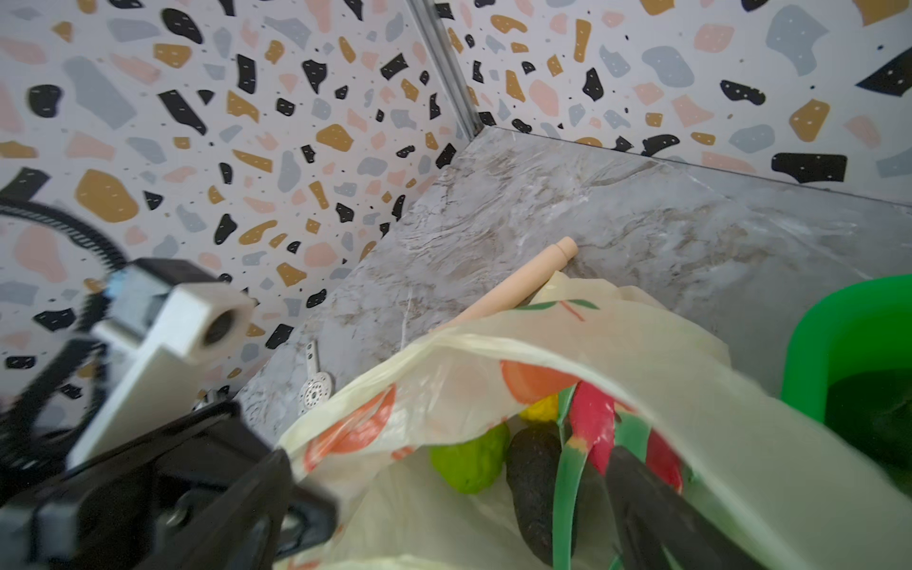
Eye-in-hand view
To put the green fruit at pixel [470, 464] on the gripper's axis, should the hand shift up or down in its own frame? Down.
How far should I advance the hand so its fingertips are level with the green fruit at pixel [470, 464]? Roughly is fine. 5 in.
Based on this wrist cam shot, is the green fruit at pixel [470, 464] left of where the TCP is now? No.
